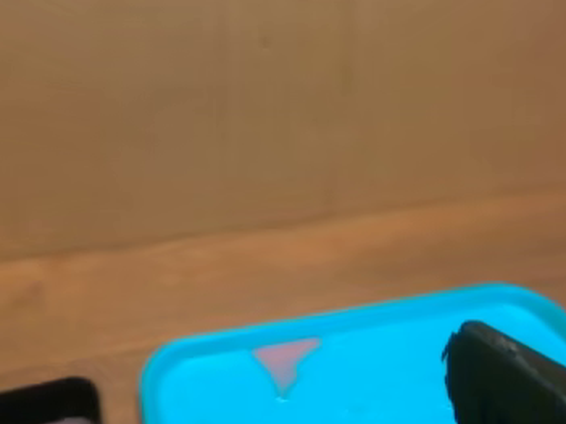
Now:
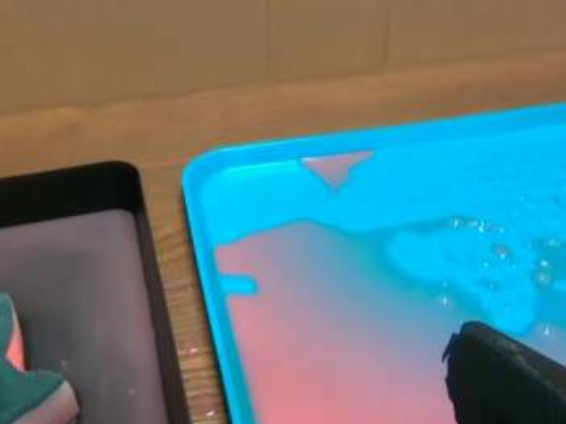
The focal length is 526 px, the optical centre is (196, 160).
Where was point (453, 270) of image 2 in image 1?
out of view
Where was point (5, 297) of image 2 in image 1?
out of view
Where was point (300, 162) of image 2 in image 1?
[252, 353]
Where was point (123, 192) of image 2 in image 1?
[85, 401]
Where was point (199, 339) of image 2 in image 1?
out of view
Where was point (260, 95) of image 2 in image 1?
[216, 251]
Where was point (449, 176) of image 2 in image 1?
[385, 375]
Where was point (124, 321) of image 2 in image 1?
out of view
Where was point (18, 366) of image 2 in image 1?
out of view
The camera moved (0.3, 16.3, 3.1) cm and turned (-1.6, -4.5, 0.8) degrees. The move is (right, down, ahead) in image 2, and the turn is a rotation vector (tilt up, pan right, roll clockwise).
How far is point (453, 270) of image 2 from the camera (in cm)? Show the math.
Match in image 1: out of view, so can't triangulate
Depth by eye: about 33.1 cm
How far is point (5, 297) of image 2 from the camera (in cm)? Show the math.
Match in image 1: out of view, so can't triangulate
Depth by eye: about 30.1 cm
